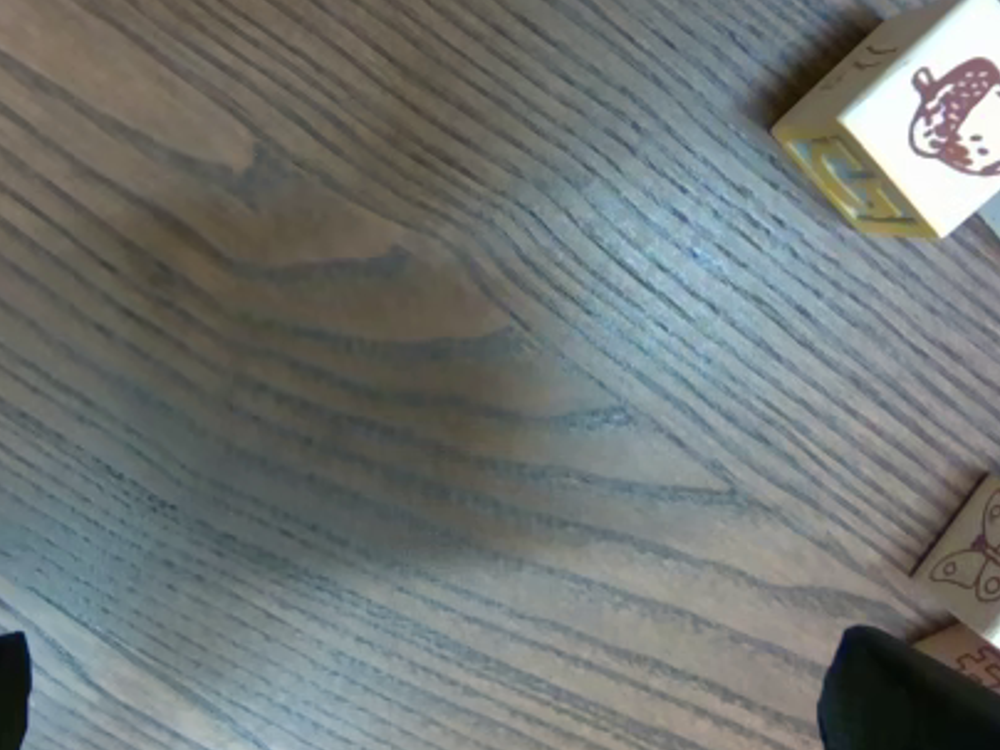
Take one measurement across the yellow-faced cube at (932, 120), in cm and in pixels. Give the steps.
Actual span ≈ 3.7 cm
Edges: (862, 42), (995, 191)
Apparent span = √((995 − 862)² + (191 − 42)²) = 200 px
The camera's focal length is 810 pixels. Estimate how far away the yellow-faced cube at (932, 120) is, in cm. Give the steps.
Depth = focal length × actual span / apparent span = 810 × 3.7 / 200 = 15.0 cm
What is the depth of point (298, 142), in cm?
17.2
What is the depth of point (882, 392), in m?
0.181
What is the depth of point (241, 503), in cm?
19.1
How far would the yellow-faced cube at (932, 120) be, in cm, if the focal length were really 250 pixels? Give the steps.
Depth = focal length × actual span / apparent span = 250 × 3.7 / 200 = 4.6 cm
